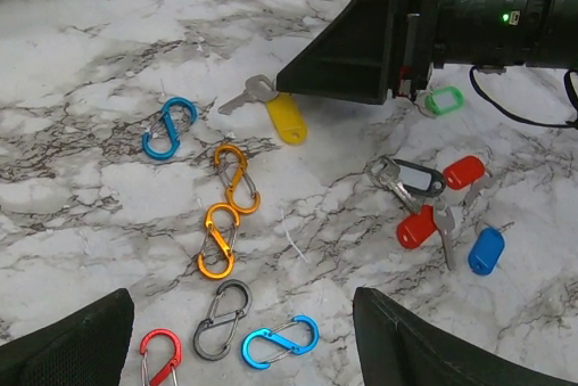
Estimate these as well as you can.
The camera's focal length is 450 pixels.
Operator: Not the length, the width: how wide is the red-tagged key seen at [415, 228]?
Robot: Roughly 2.2 centimetres.
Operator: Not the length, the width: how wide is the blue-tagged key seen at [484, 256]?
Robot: Roughly 2.4 centimetres.
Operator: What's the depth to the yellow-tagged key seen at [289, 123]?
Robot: 33.3 centimetres.
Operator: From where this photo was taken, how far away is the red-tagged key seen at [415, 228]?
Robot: 33.8 centimetres.
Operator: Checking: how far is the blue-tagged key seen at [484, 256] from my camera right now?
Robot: That's 35.0 centimetres.
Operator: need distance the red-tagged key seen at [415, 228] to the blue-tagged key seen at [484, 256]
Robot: They're about 6.4 centimetres apart.
